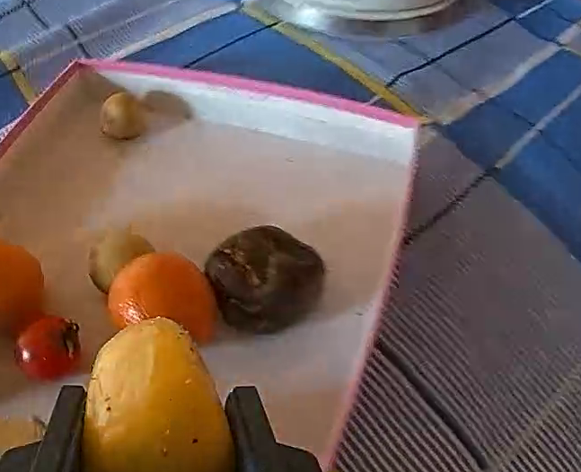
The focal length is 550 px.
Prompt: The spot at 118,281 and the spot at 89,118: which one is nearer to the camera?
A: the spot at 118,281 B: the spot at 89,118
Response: A: the spot at 118,281

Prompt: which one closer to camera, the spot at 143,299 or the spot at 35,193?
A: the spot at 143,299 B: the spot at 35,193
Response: A: the spot at 143,299

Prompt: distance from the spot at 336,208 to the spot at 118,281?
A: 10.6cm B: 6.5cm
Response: A: 10.6cm

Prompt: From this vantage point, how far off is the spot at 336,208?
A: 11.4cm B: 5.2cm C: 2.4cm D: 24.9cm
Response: D: 24.9cm

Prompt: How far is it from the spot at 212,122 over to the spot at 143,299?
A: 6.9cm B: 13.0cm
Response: B: 13.0cm

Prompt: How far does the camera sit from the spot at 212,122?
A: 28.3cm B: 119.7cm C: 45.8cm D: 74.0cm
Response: A: 28.3cm

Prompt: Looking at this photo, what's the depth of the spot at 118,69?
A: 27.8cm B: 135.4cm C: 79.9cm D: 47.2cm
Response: A: 27.8cm

